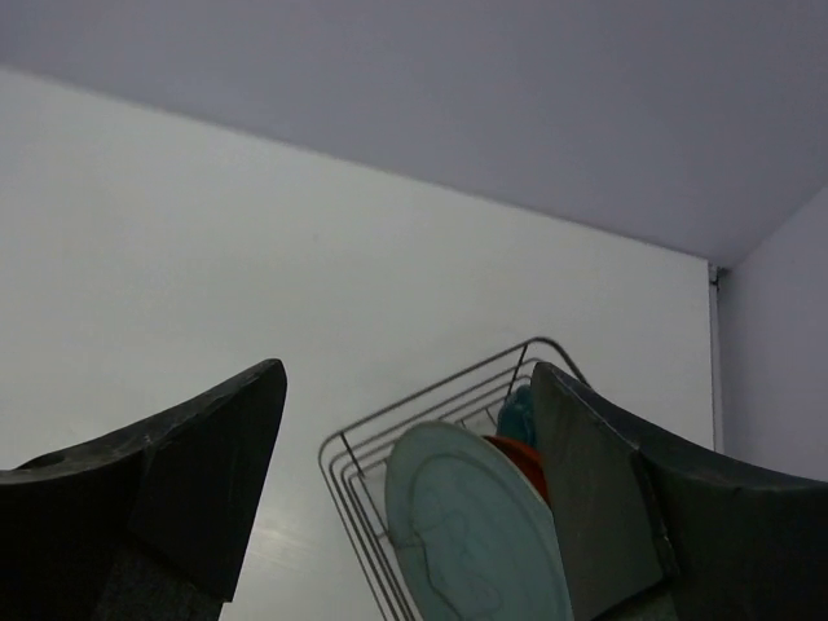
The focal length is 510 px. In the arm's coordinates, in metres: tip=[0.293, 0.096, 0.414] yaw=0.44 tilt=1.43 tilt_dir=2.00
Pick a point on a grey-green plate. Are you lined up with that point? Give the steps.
Grey-green plate: at (470, 524)
Going straight down, the gripper lands at: (389, 543)
Gap right in the picture ≈ 0.060 m
Gap up in the picture ≈ 0.001 m
Picture right, in the arm's axes = (cos(yaw), sin(yaw)) = (cos(0.44), sin(0.44)) = (0.905, 0.426)
Picture up, in the arm's axes = (-sin(yaw), cos(yaw)) = (-0.426, 0.905)
Move = gap right × picture right + gap up × picture up = 0.060 × (0.905, 0.426) + 0.001 × (-0.426, 0.905) = (0.054, 0.026) m
Target = tip + move = (0.293, 0.096) + (0.054, 0.026) = (0.347, 0.122) m
Distance to move = √(0.054² + 0.026²) = 0.060 m
Lined up (within 0.02 m)? 0.060 ≥ 0.02, so no
